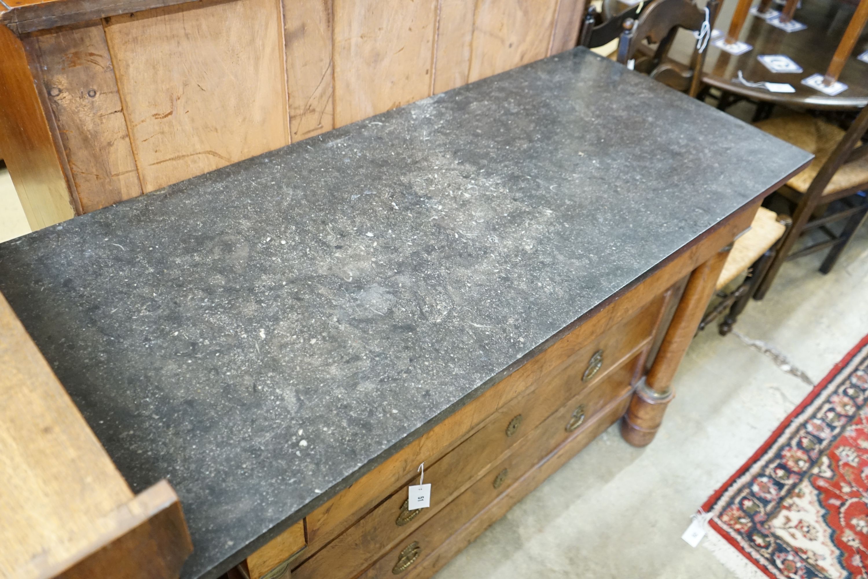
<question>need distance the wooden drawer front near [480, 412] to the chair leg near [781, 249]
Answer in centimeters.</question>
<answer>~145.3 centimeters</answer>
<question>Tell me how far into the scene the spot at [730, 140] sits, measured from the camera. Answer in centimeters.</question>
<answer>~180.2 centimeters</answer>
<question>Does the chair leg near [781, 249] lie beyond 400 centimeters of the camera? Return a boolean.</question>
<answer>false</answer>
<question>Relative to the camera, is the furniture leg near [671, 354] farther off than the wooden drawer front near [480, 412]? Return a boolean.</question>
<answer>true</answer>
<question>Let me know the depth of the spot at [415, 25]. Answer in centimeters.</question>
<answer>~173.2 centimeters</answer>
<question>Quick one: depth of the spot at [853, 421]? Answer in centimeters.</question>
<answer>~238.1 centimeters</answer>
